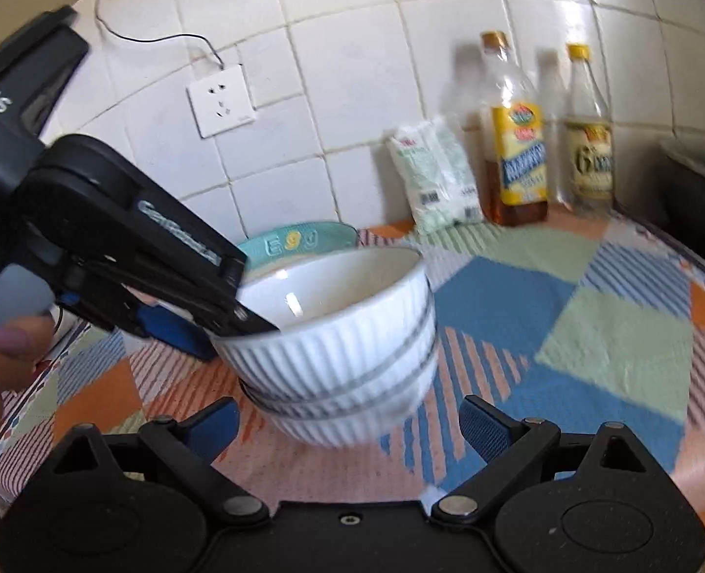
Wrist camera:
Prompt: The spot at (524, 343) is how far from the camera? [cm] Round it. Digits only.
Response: 26

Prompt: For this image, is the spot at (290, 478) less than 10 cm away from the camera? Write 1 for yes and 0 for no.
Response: 0

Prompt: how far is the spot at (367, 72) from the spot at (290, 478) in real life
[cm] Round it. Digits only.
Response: 48

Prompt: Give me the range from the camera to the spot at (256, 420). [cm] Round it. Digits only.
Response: 25

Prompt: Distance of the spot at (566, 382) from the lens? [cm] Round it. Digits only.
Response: 21

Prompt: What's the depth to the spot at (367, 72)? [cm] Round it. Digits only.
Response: 44

